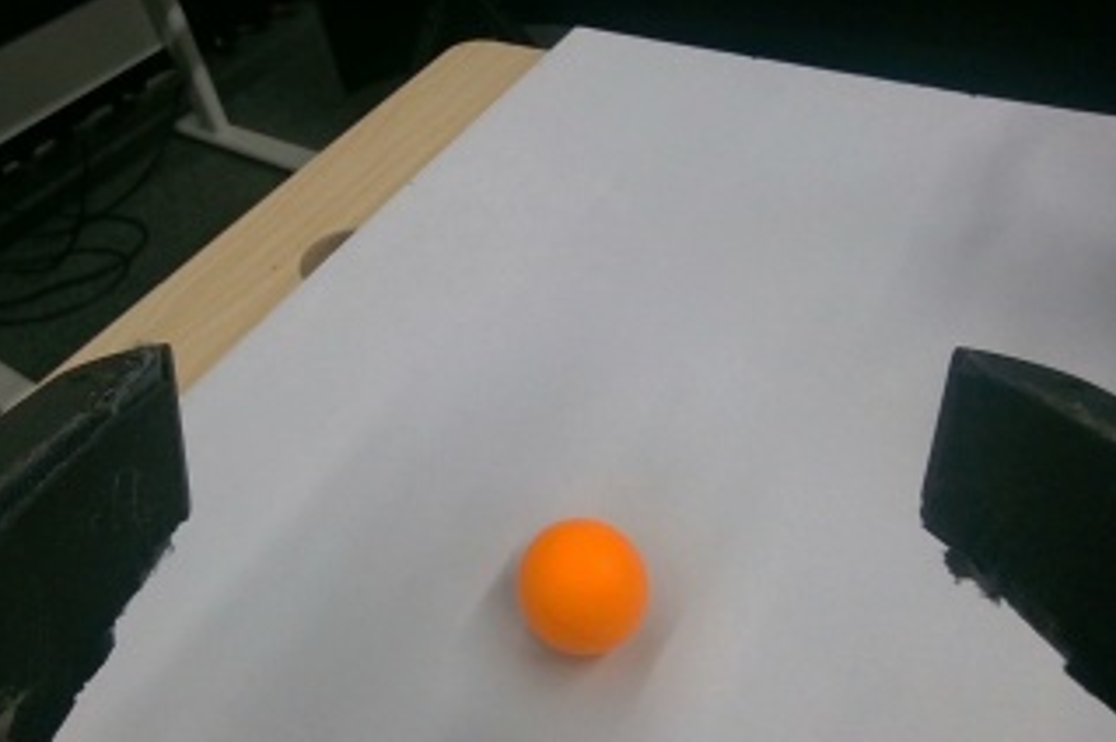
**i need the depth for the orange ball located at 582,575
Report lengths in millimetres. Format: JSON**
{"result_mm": 222}

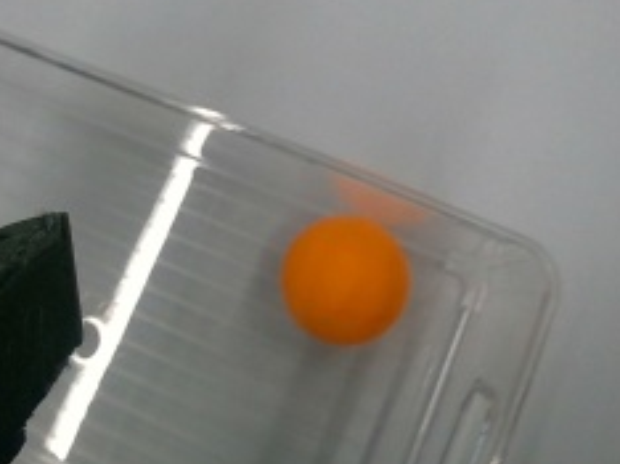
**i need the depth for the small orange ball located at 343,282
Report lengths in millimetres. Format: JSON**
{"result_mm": 169}

